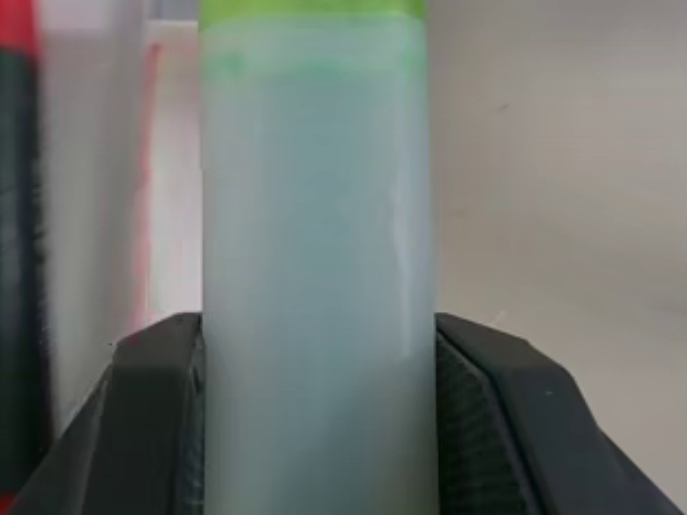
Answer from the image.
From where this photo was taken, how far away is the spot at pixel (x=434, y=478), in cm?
8.6
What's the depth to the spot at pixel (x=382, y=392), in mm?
85
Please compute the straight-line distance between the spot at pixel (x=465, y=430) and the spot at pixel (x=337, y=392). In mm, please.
13
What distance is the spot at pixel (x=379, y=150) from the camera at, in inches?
3.5
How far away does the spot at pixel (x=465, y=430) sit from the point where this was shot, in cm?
7.9
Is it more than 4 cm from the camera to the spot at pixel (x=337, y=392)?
Yep.
